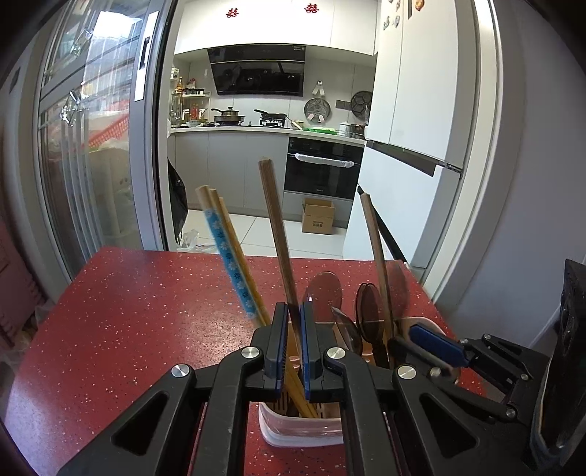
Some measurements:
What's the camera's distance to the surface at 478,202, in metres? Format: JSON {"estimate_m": 0.296}
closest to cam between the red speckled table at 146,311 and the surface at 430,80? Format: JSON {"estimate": "red speckled table at 146,311"}
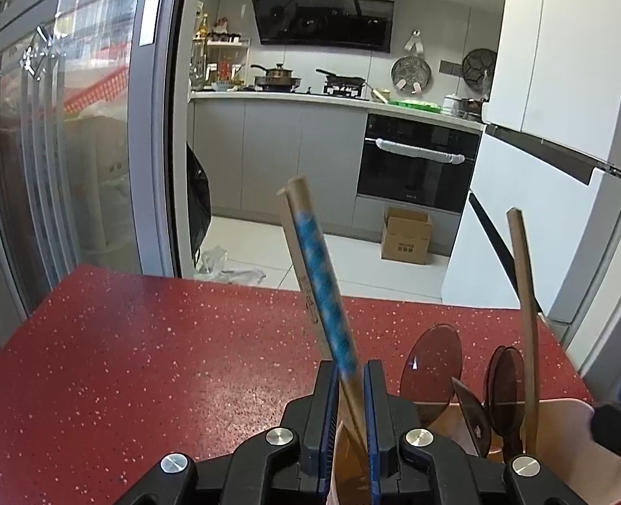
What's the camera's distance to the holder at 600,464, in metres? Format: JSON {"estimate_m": 0.111}
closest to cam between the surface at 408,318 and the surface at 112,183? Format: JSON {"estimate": "surface at 408,318"}
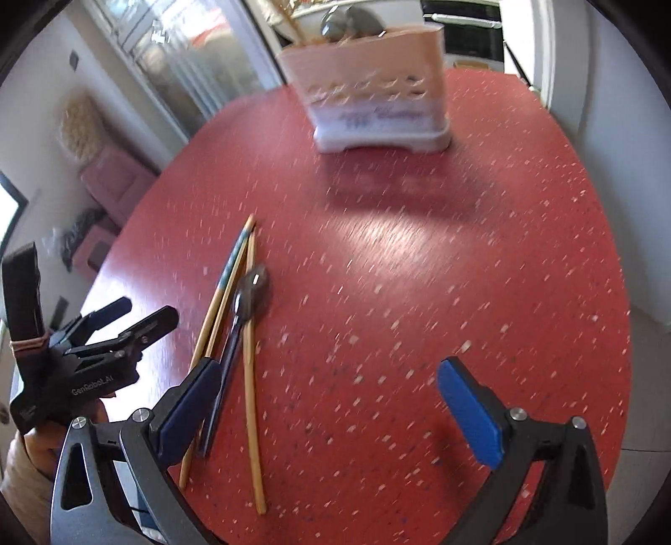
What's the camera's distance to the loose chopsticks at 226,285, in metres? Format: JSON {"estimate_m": 0.220}
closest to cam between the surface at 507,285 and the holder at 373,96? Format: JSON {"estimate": "surface at 507,285"}
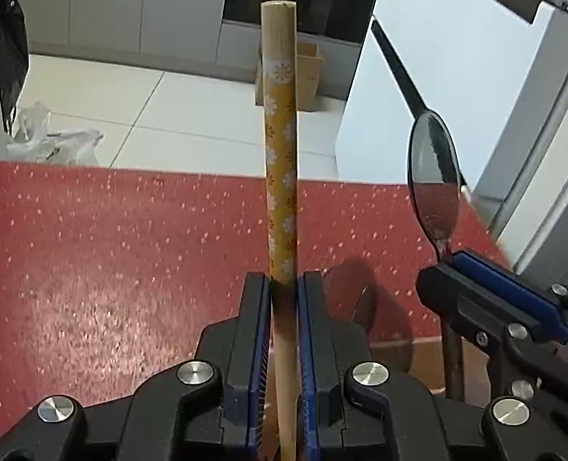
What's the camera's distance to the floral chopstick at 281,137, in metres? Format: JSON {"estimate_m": 0.101}
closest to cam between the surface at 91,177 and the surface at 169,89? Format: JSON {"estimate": "surface at 91,177"}
